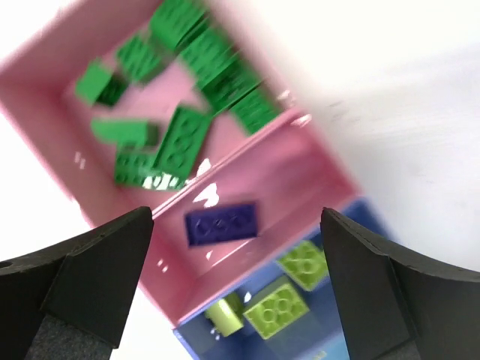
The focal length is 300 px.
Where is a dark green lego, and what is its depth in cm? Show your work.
Pixel: (100, 86)
Endpoints: (87, 103), (112, 71)
Apparent span = √((112 − 87)² + (103 − 71)²) = 41 px
Physical span ≈ 3.3 cm
Distance = focal length × physical span / apparent span = 300 × 3.3 / 41 = 24.1 cm
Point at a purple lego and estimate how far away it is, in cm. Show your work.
Pixel: (214, 225)
Endpoints: (187, 230), (256, 218)
Apparent span = √((256 − 187)² + (230 − 218)²) = 70 px
Physical span ≈ 6.3 cm
Distance = focal length × physical span / apparent span = 300 × 6.3 / 70 = 27.0 cm
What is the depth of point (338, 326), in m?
0.215
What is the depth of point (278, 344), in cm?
24.3
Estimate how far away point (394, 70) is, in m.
0.264
